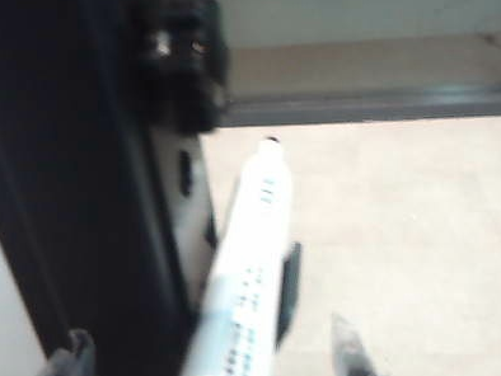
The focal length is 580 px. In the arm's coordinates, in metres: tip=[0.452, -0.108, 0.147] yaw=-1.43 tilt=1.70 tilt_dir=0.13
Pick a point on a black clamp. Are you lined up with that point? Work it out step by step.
Black clamp: at (181, 60)
Where the gripper would land if it went straight down: (213, 353)
Offset right in the picture ~ 0.001 m
Offset up in the picture ~ 0.006 m
Picture right, in the arm's axes = (cos(yaw), sin(yaw)) = (cos(-1.43), sin(-1.43)) = (0.140, -0.990)
Picture up, in the arm's axes = (-sin(yaw), cos(yaw)) = (0.990, 0.140)
Move = offset right * picture right + offset up * picture up = 0.001 * (0.140, -0.990) + 0.006 * (0.990, 0.140) = (0.006, 0.000) m
Target = tip + move = (0.452, -0.108) + (0.006, 0.000) = (0.458, -0.108) m
Distance to move = sqrt(0.006**2 + 0.000**2) = 0.006 m
Lined up (within 0.02 m)? 0.006 < 0.02, so yes
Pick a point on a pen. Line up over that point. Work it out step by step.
Pen: at (249, 269)
Where the gripper would land if it went straight down: (213, 353)
Offset right in the picture ~ 0.005 m
Offset up in the picture ~ 0.017 m
Picture right, in the arm's axes = (cos(yaw), sin(yaw)) = (cos(-1.43), sin(-1.43)) = (0.140, -0.990)
Picture up, in the arm's axes = (-sin(yaw), cos(yaw)) = (0.990, 0.140)
Move = offset right * picture right + offset up * picture up = 0.005 * (0.140, -0.990) + 0.017 * (0.990, 0.140) = (0.018, -0.003) m
Target = tip + move = (0.452, -0.108) + (0.018, -0.003) = (0.470, -0.111) m
Distance to move = sqrt(0.018**2 + (-0.003)**2) = 0.018 m
Lined up before moving (within 0.02 m)? 0.018 < 0.02, so yes
